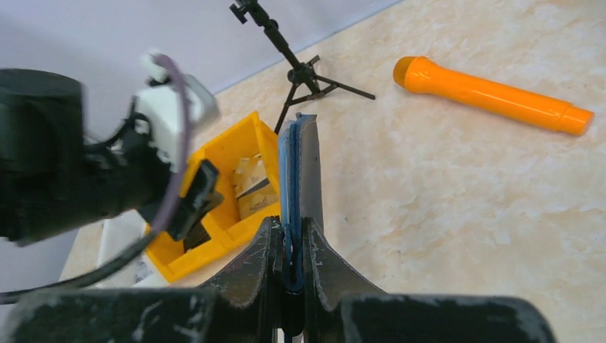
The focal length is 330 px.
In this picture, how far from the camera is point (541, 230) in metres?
0.318 metres.

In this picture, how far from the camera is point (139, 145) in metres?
0.287 metres.

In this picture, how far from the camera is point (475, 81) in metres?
0.396 metres.

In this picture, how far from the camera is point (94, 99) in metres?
0.853 metres.

